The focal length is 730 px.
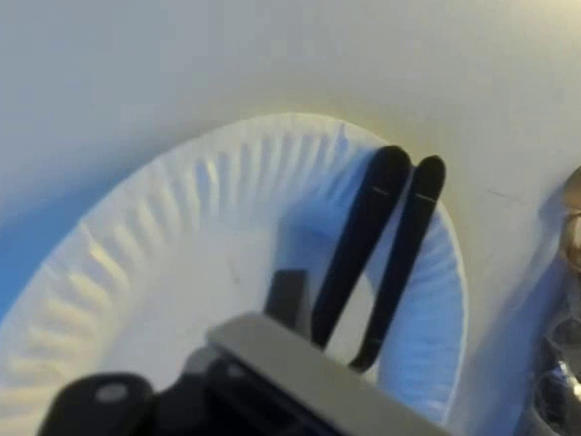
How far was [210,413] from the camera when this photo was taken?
0.364 feet

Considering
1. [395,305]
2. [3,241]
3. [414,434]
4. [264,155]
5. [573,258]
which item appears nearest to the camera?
[414,434]

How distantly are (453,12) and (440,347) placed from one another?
0.154m

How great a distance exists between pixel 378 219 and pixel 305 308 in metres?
0.152

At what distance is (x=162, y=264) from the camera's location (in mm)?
249

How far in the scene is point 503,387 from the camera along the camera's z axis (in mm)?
420

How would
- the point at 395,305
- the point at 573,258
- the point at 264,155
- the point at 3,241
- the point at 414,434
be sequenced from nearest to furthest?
the point at 414,434, the point at 3,241, the point at 264,155, the point at 395,305, the point at 573,258

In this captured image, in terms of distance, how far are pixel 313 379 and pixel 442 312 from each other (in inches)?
9.51

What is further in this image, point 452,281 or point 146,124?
point 452,281

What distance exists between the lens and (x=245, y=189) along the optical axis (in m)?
0.261

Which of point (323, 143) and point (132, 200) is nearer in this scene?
point (132, 200)

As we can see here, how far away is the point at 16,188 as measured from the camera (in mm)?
215

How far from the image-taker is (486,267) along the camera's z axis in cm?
37.6

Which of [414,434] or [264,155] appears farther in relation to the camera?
[264,155]

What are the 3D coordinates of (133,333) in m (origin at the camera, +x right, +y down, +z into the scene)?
(-0.052, 0.038, 0.251)

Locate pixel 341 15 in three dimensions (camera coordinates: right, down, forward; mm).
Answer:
(19, -75, 268)

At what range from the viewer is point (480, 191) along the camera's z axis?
35.3cm

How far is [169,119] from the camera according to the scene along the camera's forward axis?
238 millimetres

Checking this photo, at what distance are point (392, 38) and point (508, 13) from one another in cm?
7.6

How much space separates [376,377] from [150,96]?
18.0 cm

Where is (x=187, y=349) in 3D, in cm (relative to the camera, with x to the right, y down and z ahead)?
(-3.6, 4.7, 26.8)

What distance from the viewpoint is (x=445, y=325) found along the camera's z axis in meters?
0.337

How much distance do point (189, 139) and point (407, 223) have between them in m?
0.101
